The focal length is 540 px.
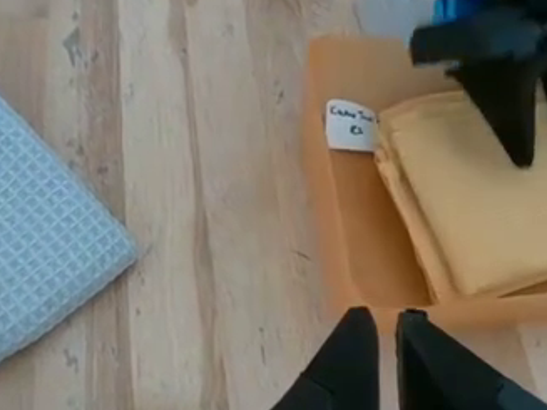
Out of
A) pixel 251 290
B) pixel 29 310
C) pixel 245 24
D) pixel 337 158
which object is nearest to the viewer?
pixel 29 310

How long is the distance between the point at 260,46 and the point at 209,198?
143 mm

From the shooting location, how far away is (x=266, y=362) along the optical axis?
0.302 meters

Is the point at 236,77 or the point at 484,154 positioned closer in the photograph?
the point at 484,154

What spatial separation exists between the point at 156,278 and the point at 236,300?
1.86 inches

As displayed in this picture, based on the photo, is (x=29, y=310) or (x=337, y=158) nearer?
(x=29, y=310)

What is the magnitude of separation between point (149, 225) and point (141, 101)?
0.314 feet

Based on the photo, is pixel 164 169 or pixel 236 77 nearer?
pixel 164 169

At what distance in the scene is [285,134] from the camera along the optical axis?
1.271 ft

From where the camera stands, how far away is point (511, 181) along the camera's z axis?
0.331 metres

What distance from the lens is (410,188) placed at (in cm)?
33.4

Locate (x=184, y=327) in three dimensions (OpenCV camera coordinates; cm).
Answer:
(-4.8, 6.8, 30.7)

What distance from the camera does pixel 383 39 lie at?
35.2cm

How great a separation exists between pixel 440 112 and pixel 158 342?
0.223 m

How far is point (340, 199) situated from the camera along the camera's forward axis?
14.29 inches

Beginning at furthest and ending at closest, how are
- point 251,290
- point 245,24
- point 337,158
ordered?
1. point 245,24
2. point 337,158
3. point 251,290

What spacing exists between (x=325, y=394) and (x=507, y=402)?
0.023 meters

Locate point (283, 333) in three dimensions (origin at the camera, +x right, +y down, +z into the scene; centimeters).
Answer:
(0.6, 7.5, 31.2)

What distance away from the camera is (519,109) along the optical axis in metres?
0.305

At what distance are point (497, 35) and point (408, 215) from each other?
4.46 inches

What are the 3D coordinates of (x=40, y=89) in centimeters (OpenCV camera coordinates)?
(-14.9, -7.4, 37.8)

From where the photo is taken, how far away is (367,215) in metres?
0.360

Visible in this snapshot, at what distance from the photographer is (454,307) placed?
29.0cm
